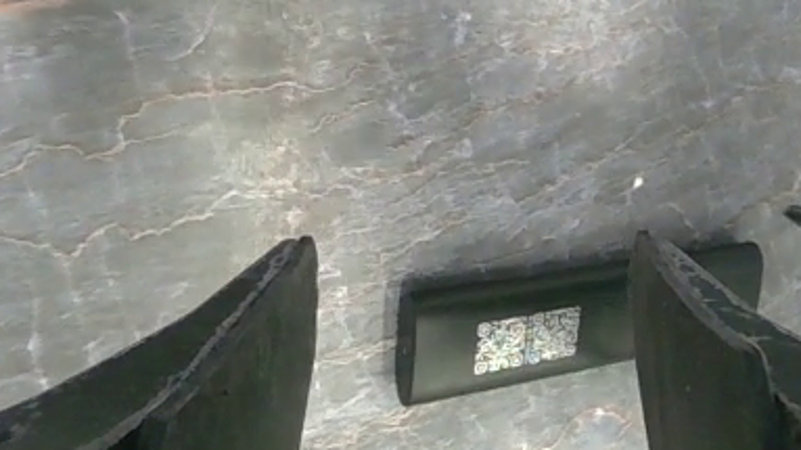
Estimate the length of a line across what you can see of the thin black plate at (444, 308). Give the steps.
Real span ≈ 3.8 cm
Opposite edges: (505, 274), (519, 382)
Span in pixels = √((519 - 505)² + (382 - 274)²) = 109 px
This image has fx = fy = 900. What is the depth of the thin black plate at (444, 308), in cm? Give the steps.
Depth = focal length · real span / span in pixels = 900 · 3.8 / 109 = 31.4 cm
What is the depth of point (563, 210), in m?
0.317
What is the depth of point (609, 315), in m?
0.319
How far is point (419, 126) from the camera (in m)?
0.282
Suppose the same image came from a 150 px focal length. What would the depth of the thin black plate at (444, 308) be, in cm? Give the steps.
Depth = focal length · real span / span in pixels = 150 · 3.8 / 109 = 5.2 cm
